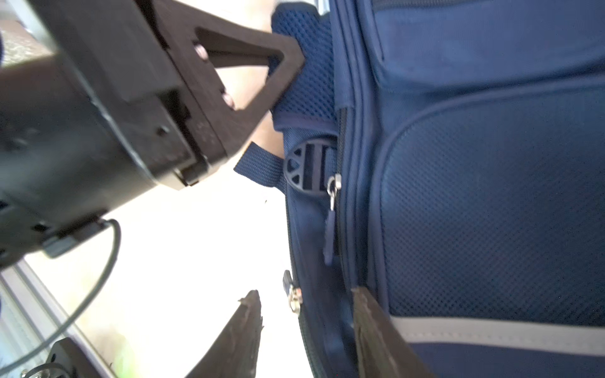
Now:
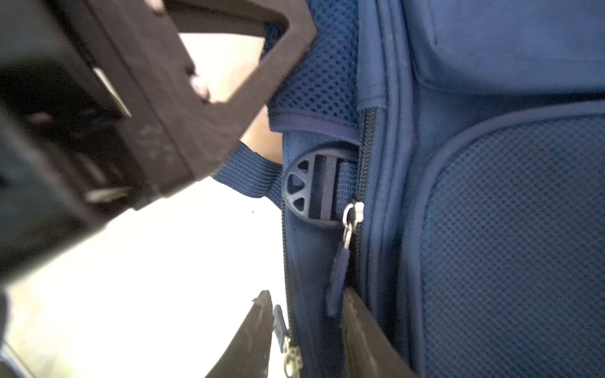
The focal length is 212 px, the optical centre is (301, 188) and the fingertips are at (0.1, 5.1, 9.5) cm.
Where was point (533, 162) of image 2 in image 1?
[456, 135]
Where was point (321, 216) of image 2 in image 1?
[312, 188]
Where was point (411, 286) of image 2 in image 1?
[374, 230]
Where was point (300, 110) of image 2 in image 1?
[294, 113]
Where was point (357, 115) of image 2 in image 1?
[335, 114]
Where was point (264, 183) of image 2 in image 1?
[274, 175]
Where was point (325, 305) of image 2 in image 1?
[322, 256]
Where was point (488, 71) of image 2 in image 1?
[420, 75]
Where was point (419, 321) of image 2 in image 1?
[381, 256]
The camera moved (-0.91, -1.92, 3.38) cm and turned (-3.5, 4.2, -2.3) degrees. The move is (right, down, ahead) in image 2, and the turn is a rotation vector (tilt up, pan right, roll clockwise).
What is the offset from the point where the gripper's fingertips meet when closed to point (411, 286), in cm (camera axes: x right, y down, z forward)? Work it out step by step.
In image 1: (374, 230)
Lens distortion: small
Corrected for the turn = (374, 230) rotated by (3.5, -4.2, 2.3) degrees = (355, 218)
Shift in y = 218 - 286 = -68 px
Pixels from centre = 218 - 188 = 30 px
Depth = (focal length * move down - pixels from centre * move ahead) / shift = (212 * (-1.92) - 30 * 3.38) / (-68) = (-407.04 - 101.4) / (-68) = -508.44 / (-68) = 7.5 cm
Right of the camera ~ 3.8 cm
Down from the camera ~ 3.2 cm
Offset = (right, down, depth) - fingertips = (3.8, 3.2, 7.5) - (0.1, 5.1, 9.5) = (3.7, -1.9, -2.0) cm
Would the fingertips close on that exact spot? no
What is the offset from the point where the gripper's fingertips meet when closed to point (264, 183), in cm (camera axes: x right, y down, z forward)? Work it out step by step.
In image 1: (274, 175)
Lens distortion: small
Corrected for the turn = (274, 175) rotated by (3.5, -4.2, 2.3) degrees = (259, 160)
Shift in y = 160 - 183 = -23 px
Pixels from centre = 160 - 188 = -28 px
Depth = (focal length * move down - pixels from centre * move ahead) / shift = (212 * (-1.92) - (-28) * 3.38) / (-23) = (-407.04 - (-94.64)) / (-23) = -312.4 / (-23) = 13.6 cm
Right of the camera = (x - centre x) * depth / focal length = (264 - 301) * 13.6 / 212 = -2.4 cm
Down from the camera = (y - centre y) * depth / focal length = (183 - 188) * 13.6 / 212 = -0.3 cm
Offset = (right, down, depth) - fingertips = (-2.4, -0.3, 13.6) - (0.1, 5.1, 9.5) = (-2.5, -5.4, 4.1) cm
Would the fingertips close on that exact spot? no
